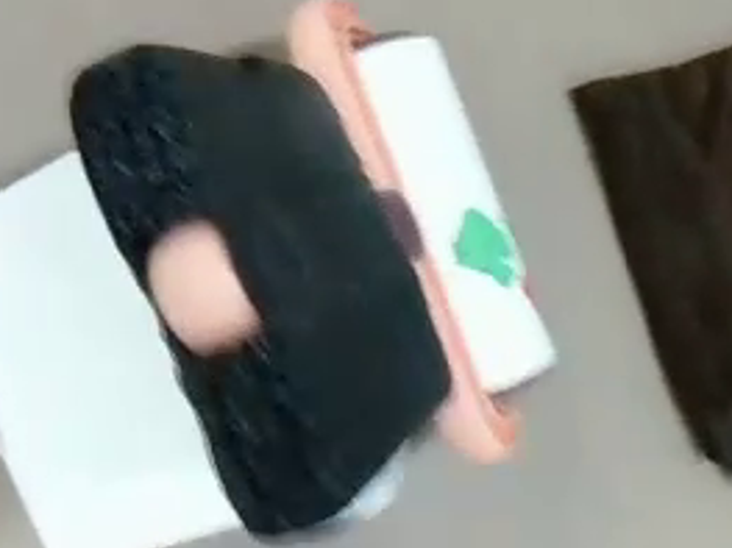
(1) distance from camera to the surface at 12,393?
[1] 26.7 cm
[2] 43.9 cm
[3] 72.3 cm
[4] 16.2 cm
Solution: 1
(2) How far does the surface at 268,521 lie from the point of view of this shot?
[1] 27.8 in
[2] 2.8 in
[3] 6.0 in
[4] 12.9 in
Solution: 3
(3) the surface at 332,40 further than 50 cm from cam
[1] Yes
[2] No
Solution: 2
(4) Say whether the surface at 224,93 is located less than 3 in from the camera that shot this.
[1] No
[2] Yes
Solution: 1
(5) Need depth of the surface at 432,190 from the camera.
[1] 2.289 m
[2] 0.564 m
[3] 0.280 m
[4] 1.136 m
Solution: 3
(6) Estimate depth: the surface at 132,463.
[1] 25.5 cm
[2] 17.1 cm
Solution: 1
